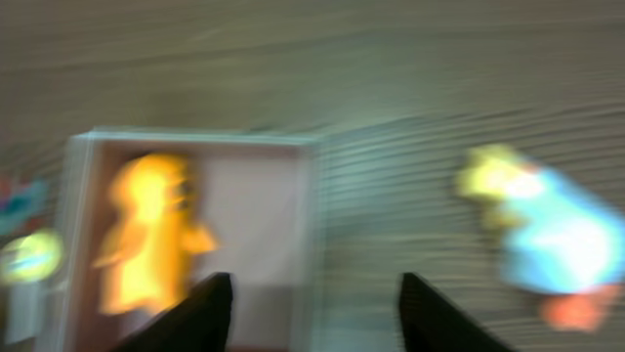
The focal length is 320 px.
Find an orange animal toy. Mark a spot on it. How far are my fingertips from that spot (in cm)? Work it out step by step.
Where the fingertips would meet: at (309, 291), depth ≈ 9.5 cm
Orange animal toy: at (154, 239), depth ≈ 27.7 cm
Ahead = object depth - fingertip depth = 27.7 - 9.5 = 18.2 cm
Right of the fingertips ≈ -13.6 cm
Down from the fingertips ≈ 2.2 cm
Total distance = √(ahead² + right² + down²) = √(18.2² + (-13.6)² + 2.2²) = 22.8 cm
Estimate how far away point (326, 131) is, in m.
0.33
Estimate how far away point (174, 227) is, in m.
0.29
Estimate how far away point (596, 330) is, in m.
0.29
